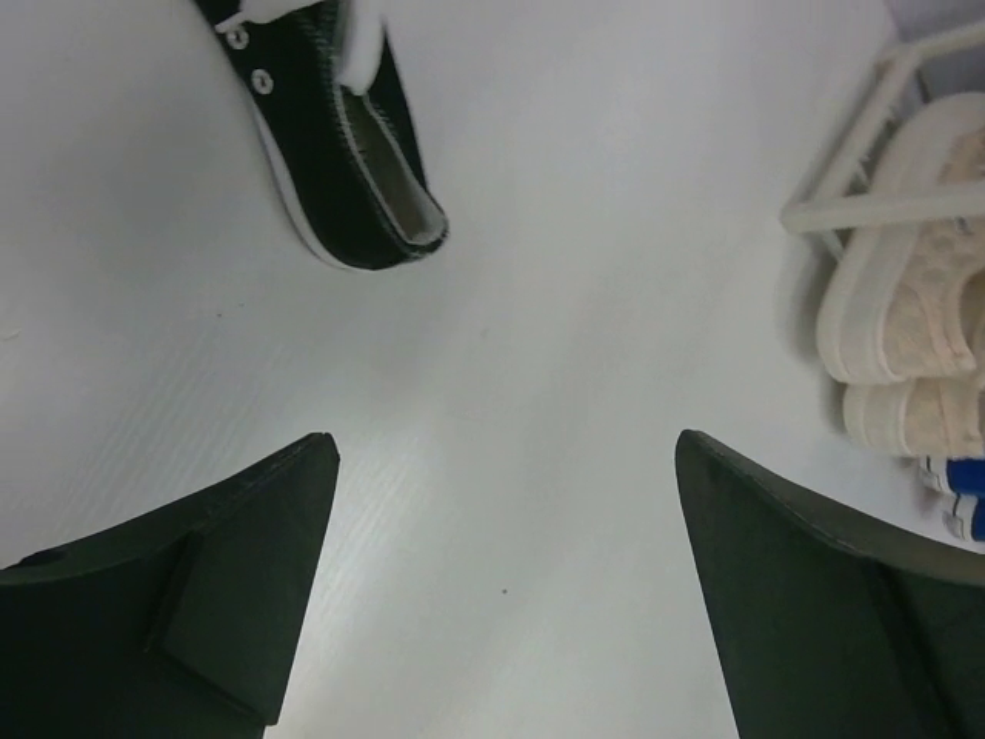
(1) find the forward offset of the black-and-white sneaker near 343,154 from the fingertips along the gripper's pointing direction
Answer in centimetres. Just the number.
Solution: 12.4
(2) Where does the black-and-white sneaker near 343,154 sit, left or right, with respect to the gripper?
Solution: left
